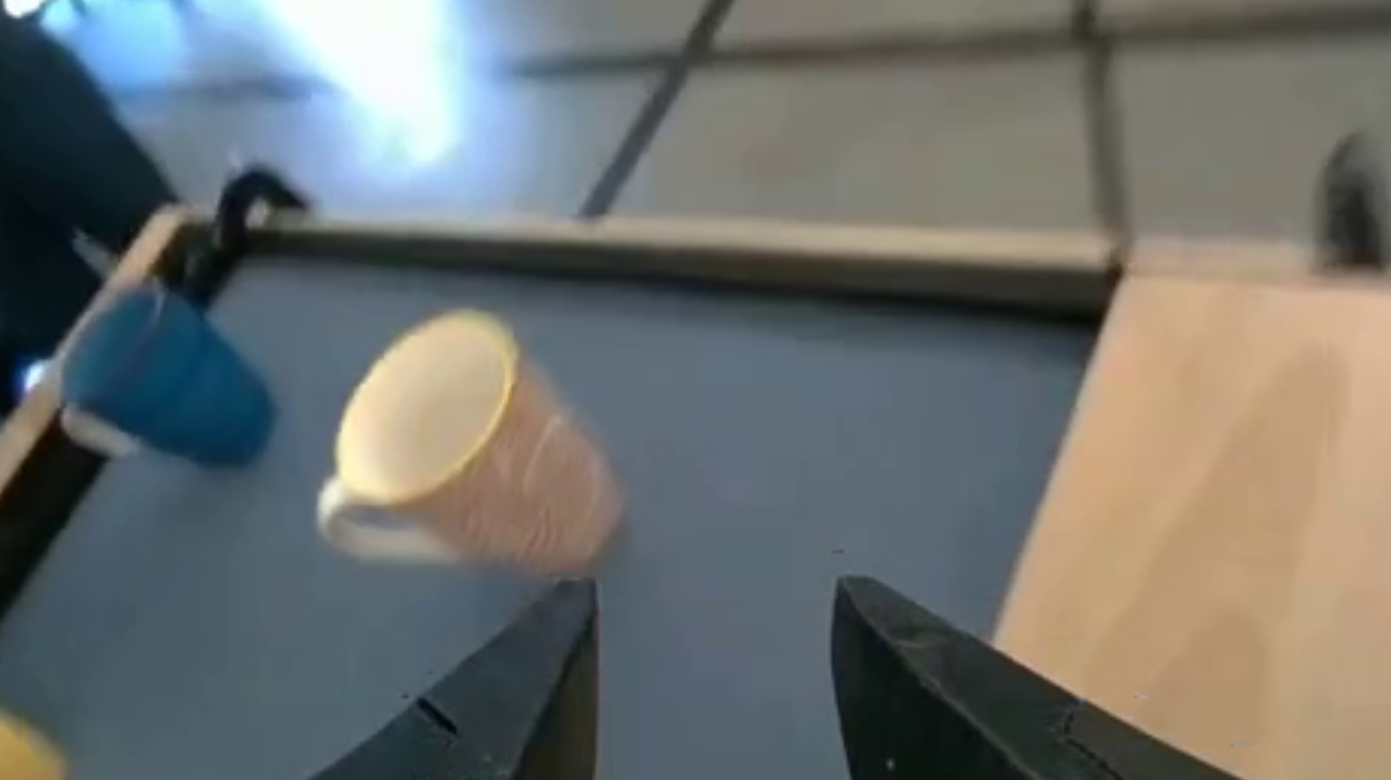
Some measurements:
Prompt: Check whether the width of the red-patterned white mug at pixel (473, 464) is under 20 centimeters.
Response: yes

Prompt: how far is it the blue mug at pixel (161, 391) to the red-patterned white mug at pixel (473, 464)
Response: 24.1 centimeters

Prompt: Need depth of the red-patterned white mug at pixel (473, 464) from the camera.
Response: 32.6 centimeters

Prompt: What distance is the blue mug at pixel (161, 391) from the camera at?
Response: 48.1 centimeters

